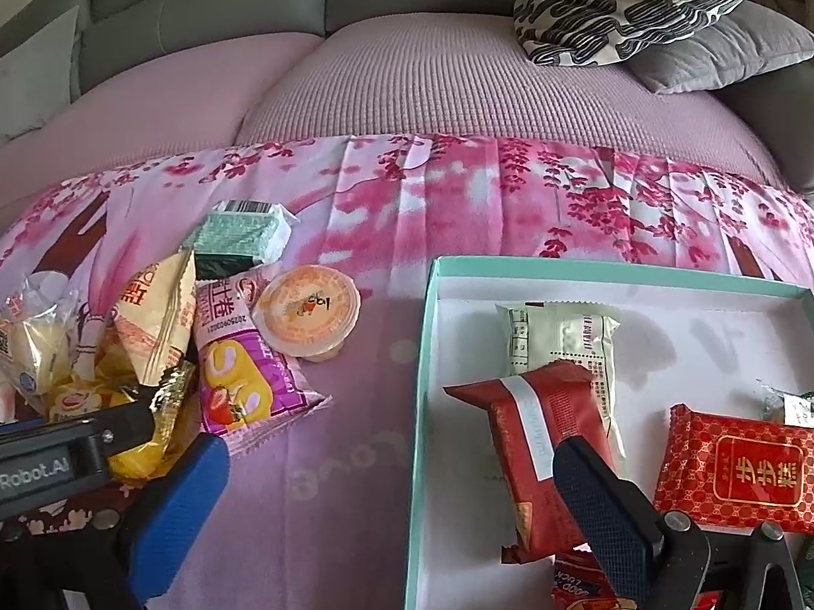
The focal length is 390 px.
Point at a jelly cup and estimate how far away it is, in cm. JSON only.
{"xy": [311, 311], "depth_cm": 17.4}
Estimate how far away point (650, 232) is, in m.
0.232
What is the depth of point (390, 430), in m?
0.172
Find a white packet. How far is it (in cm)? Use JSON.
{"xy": [560, 343], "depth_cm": 16.5}
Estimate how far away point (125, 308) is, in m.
0.148
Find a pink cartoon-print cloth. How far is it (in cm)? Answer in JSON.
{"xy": [354, 497], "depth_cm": 15.6}
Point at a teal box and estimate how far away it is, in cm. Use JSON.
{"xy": [425, 318], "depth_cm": 17.0}
